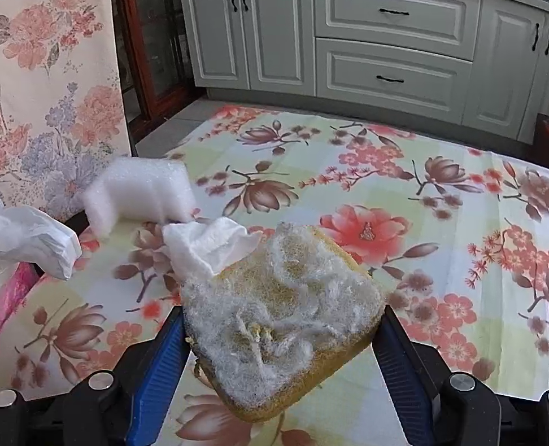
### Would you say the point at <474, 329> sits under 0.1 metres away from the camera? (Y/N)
N

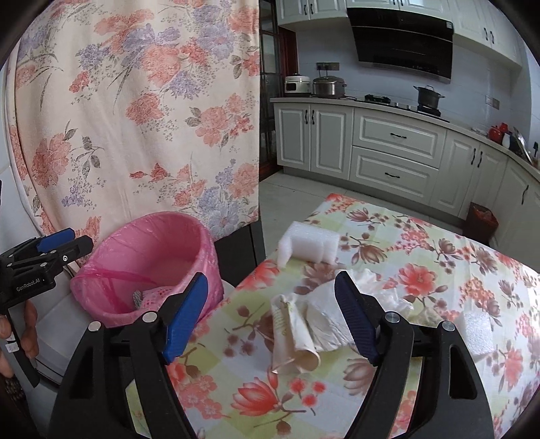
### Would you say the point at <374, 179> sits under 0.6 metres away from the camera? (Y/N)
N

